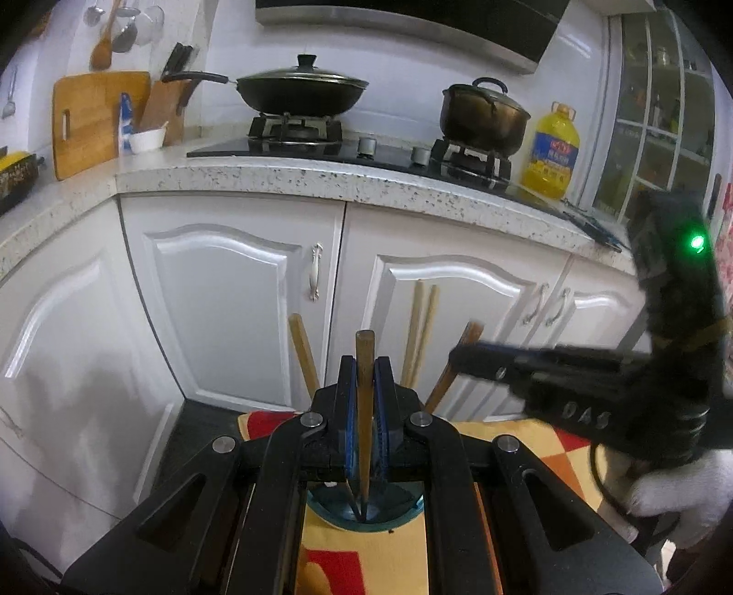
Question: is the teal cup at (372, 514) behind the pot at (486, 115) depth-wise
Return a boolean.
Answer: False

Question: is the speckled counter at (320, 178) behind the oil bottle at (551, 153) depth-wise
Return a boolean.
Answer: False

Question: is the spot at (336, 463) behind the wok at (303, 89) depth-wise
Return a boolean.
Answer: False

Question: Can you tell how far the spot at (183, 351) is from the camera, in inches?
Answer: Depth: 24 in.

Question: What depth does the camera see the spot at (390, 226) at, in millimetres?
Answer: 425 mm, roughly.

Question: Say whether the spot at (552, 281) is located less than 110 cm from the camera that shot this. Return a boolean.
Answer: True

